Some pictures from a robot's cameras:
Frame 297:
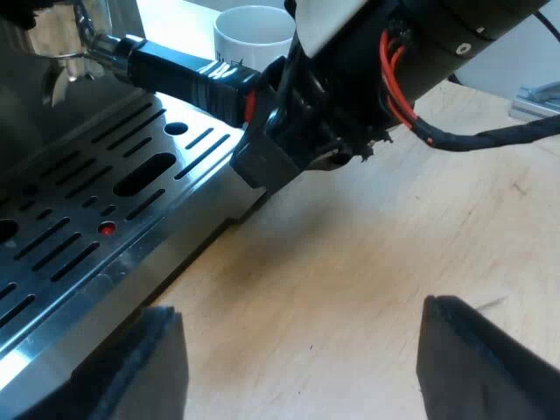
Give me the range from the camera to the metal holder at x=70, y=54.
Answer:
Looks like 305 mm.
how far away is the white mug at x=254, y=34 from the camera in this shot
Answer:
About 521 mm.
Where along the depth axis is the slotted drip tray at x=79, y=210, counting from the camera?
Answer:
About 349 mm from the camera.
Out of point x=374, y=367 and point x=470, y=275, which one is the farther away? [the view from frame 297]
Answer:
Point x=470, y=275 is the farther one.
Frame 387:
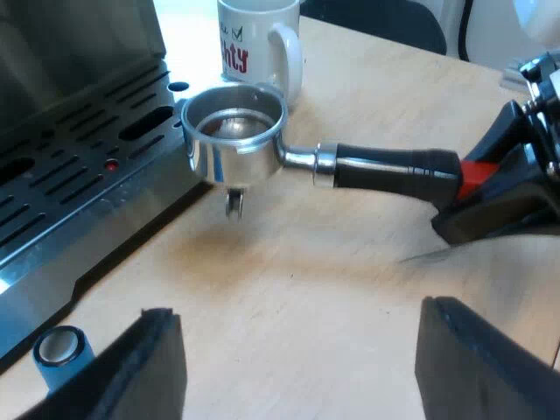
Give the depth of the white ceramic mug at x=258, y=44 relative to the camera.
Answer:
I'd say 512 mm.
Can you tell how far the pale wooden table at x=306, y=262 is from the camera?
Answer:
The pale wooden table at x=306, y=262 sits about 393 mm away.
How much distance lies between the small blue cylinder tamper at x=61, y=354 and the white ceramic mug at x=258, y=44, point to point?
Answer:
About 358 mm apart.
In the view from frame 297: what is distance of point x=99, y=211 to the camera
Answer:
I'd estimate 349 mm.
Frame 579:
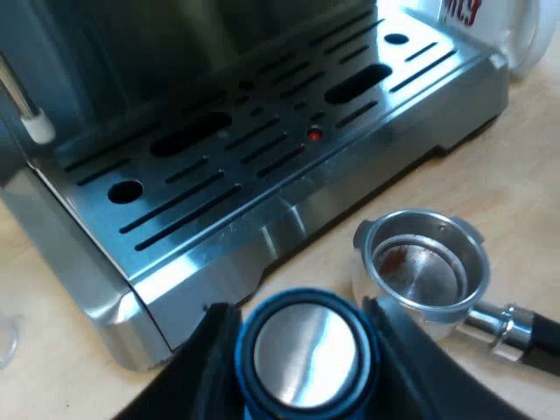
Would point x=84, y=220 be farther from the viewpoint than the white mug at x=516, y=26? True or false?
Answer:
False
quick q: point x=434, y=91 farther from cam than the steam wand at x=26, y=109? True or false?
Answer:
True
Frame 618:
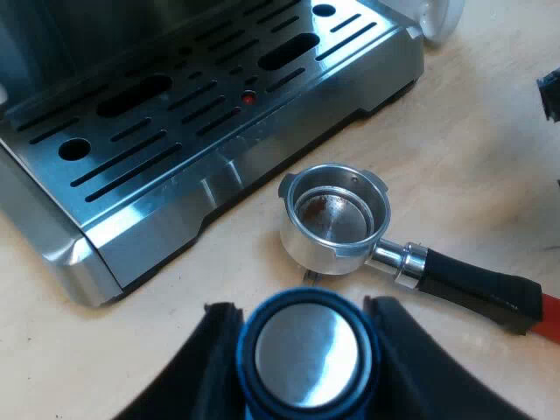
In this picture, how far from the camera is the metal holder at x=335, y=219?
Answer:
Around 312 mm.
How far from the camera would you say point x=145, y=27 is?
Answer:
The camera is 382 mm from point x=145, y=27.
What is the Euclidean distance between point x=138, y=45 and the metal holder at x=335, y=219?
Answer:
Straight line: 199 mm.
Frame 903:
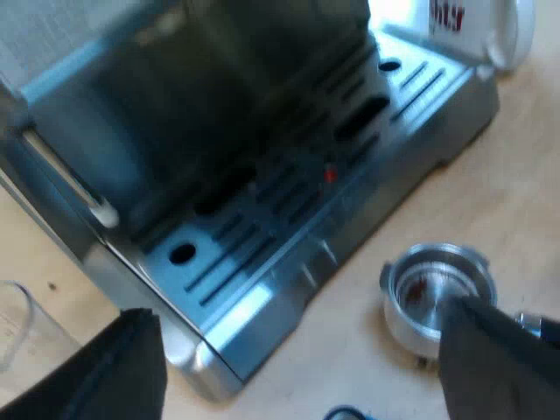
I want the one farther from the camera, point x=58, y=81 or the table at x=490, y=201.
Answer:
the table at x=490, y=201
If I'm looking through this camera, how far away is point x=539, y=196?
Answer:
Depth: 398 mm.
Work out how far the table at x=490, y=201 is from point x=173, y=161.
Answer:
I get 239 mm.
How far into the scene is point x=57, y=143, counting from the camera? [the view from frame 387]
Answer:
The depth is 401 mm.
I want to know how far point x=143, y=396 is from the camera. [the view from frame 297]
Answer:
Depth: 91 mm.
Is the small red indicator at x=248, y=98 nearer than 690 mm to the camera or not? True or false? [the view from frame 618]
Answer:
True
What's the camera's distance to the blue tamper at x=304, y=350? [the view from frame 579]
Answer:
Maybe 90 mm.
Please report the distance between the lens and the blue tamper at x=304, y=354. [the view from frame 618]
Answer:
Maybe 90 mm.
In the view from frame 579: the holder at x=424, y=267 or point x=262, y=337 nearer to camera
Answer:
Point x=262, y=337 is in front.
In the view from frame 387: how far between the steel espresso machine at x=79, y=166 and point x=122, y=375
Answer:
It comes to 325 mm.
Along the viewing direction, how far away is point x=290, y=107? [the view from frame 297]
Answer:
242 mm from the camera.
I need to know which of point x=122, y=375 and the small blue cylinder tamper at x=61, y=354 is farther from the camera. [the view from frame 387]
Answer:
The small blue cylinder tamper at x=61, y=354 sits farther back.
